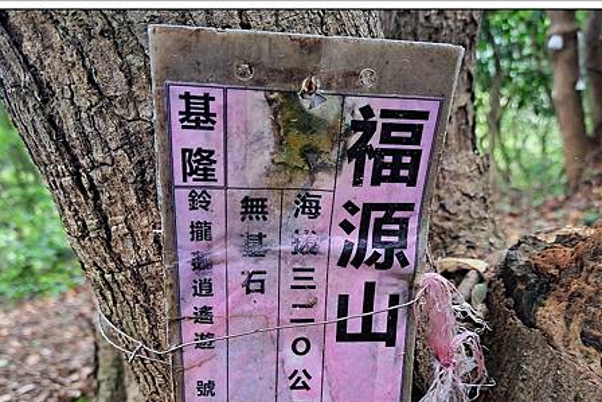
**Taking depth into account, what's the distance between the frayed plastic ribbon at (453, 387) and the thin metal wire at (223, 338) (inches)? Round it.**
6 in

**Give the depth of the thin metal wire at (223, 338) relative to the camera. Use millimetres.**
526 mm

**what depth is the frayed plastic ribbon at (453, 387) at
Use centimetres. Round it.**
57 cm

